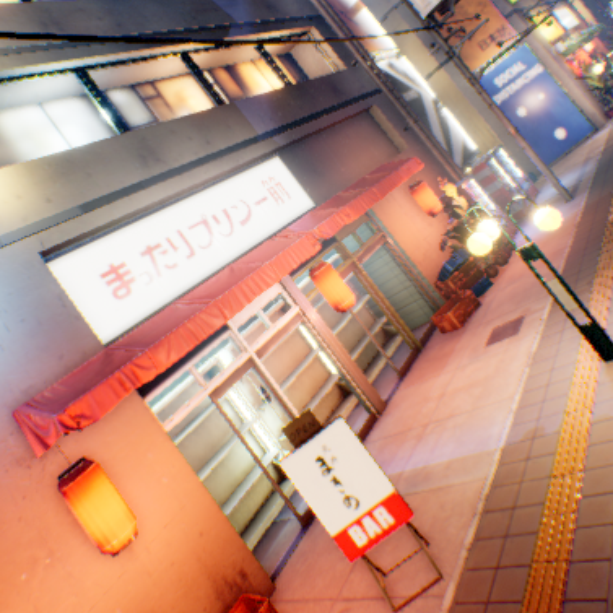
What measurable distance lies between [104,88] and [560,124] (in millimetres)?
17477

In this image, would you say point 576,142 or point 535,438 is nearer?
point 535,438

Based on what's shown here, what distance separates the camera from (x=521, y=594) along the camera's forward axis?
15.5 feet

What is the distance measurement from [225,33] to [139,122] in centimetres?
348

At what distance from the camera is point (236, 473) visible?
9.70m

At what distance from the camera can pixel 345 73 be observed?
1461 cm

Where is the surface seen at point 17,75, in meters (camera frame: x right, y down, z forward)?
(-4.78, -3.80, 7.77)

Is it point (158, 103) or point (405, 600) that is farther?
point (158, 103)

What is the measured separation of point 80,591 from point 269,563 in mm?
2891

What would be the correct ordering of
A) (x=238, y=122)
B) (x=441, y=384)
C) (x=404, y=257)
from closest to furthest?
(x=441, y=384) → (x=238, y=122) → (x=404, y=257)

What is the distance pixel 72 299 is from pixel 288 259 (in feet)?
11.0

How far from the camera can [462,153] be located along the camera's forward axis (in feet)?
55.3

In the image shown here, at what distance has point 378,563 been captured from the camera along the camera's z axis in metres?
6.34

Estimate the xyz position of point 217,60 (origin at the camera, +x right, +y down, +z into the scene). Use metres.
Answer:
(-2.29, -6.26, 12.29)

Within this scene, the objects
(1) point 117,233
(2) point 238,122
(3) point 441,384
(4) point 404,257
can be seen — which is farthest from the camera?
(4) point 404,257

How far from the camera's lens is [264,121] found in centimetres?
1119

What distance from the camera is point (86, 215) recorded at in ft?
24.6

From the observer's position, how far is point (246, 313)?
29.5 feet

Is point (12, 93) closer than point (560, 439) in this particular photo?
No

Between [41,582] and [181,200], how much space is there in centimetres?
584

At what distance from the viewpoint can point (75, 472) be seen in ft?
18.3

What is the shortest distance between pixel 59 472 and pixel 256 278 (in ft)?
11.6

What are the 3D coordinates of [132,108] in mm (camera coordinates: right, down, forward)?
(-3698, -4215, 10256)
